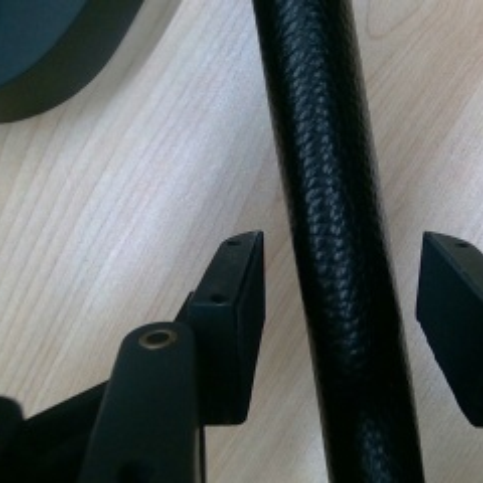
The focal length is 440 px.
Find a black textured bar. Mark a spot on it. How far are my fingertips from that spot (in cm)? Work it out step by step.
Where the fingertips would meet: pixel (339, 270), depth ~ 11.4 cm
Black textured bar: pixel (308, 49), depth ~ 8.6 cm
Forward = object depth - fingertip depth = 8.6 - 11.4 = -2.8 cm
Right of the fingertips ~ -0.8 cm
Down from the fingertips ~ -4.6 cm
Total distance = sqrt(forward**2 + right**2 + down**2) = sqrt((-2.8)**2 + (-0.8)**2 + (-4.6)**2) = 5.4 cm
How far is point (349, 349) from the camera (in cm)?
8.5
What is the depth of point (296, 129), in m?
0.088
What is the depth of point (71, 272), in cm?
19.6
